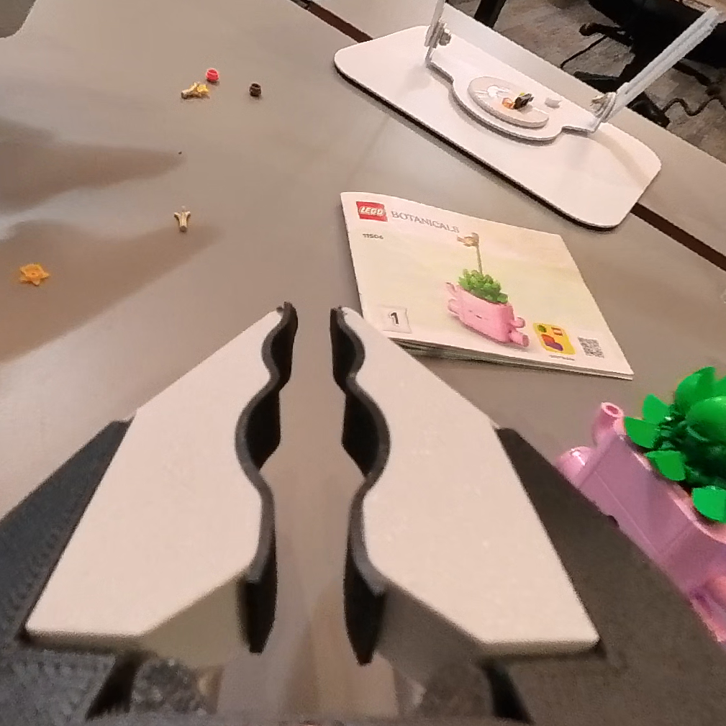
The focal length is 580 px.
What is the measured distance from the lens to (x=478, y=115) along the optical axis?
40.4cm

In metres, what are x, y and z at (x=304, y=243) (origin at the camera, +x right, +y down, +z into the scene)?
(-0.030, -0.057, 0.274)

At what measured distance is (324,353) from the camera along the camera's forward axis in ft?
0.77

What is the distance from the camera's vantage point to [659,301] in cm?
34.1

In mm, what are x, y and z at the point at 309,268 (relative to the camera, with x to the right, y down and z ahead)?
(-26, -43, 264)

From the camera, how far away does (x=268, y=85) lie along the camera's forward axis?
35.8 centimetres

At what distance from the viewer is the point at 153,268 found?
23.3cm

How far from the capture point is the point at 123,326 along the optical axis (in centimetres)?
21.0

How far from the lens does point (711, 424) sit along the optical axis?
0.539 feet

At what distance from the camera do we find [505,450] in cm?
9.2

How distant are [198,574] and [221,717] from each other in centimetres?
1.9

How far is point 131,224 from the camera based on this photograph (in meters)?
0.24

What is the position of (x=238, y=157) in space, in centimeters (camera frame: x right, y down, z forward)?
(-6.8, -10.8, 30.0)
